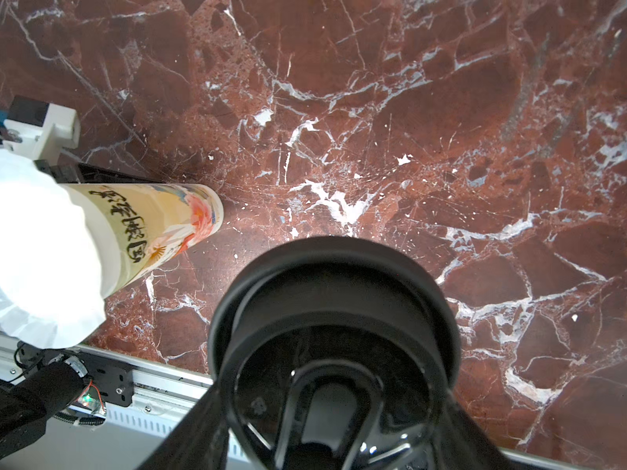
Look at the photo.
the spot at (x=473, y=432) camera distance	0.065 metres
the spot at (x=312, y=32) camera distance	0.265 metres
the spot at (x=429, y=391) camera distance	0.075 metres
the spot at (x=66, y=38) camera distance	0.319 metres
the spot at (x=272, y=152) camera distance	0.300 metres
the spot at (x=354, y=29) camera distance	0.257 metres
